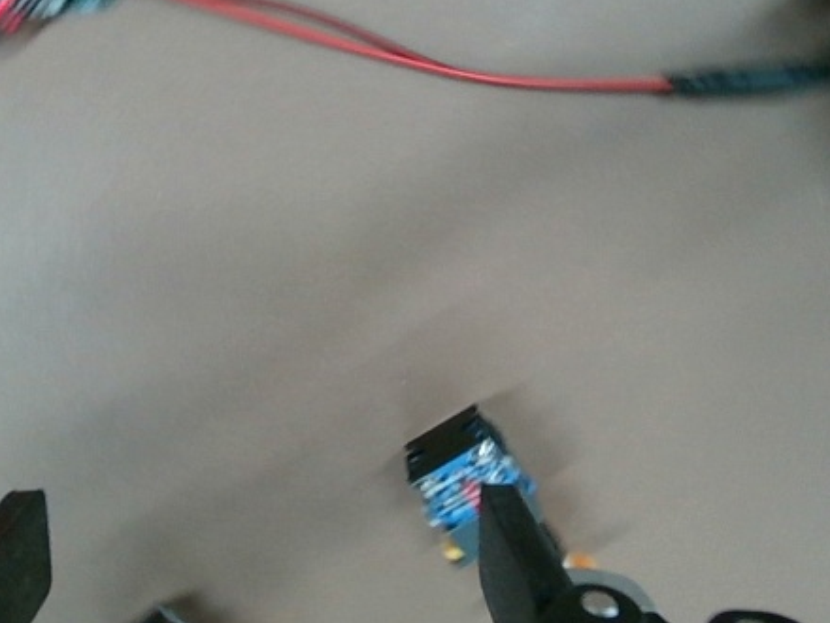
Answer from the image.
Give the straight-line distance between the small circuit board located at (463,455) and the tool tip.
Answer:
roughly 11 centimeters
